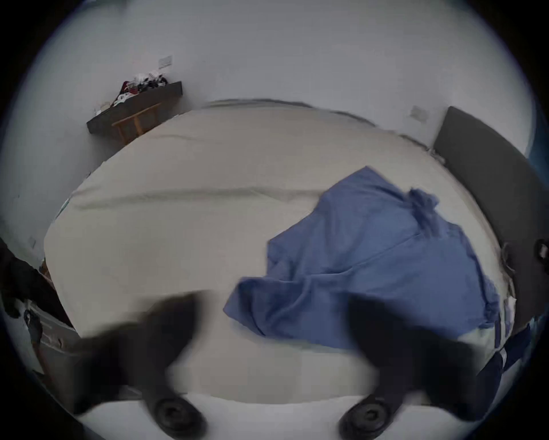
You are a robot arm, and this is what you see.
### Of the point at 249,254 and the point at 359,216, which sits deeper in the scene? Tell me briefly.
The point at 359,216, it's more distant.

### Work out how far the point at 165,134 is from the camera's viewpoint. Give it in inches. Tell me briefly.
Somewhere near 21.2 in.

### Guess how far the point at 320,80 is from the lens. Give it in inches. Tell me briefly.
I'd say 32.8 in.

### What's the range from the camera to the point at 355,178? Give it in inches. Tell me briefly.
14.6 in, roughly.

### Check whether the distance from the camera to the point at 303,275 is below 10 in.
Yes

